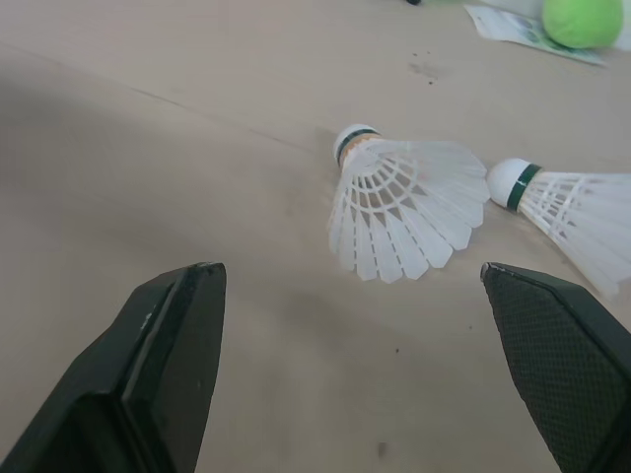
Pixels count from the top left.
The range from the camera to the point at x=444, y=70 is 29.4 centimeters.
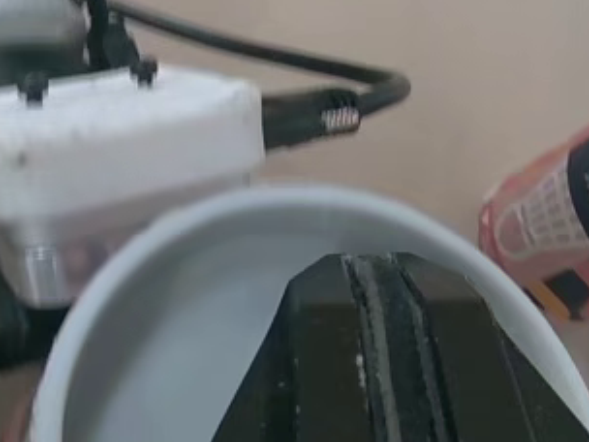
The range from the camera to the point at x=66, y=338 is 8.0 centimeters.
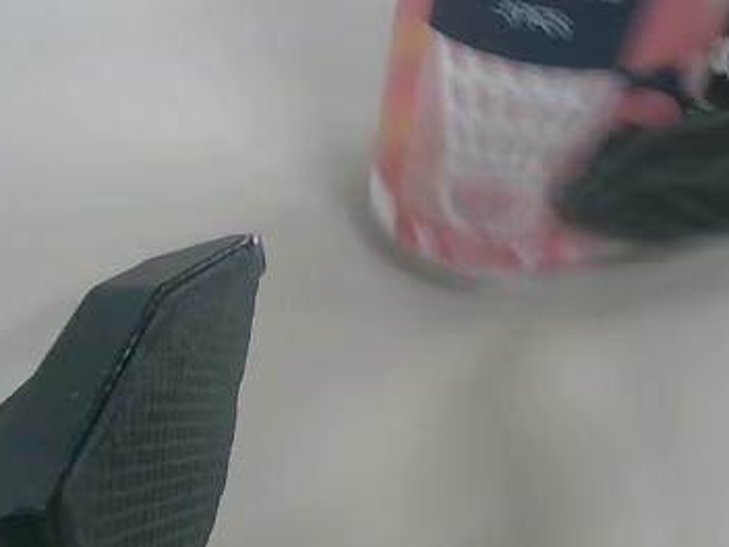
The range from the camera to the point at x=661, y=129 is 17.0 centimeters.
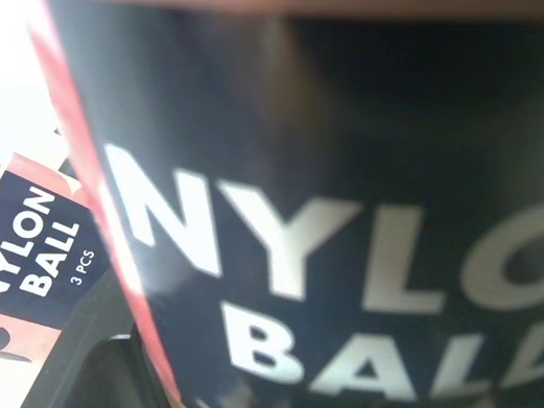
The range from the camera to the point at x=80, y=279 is 13.2 centimeters.
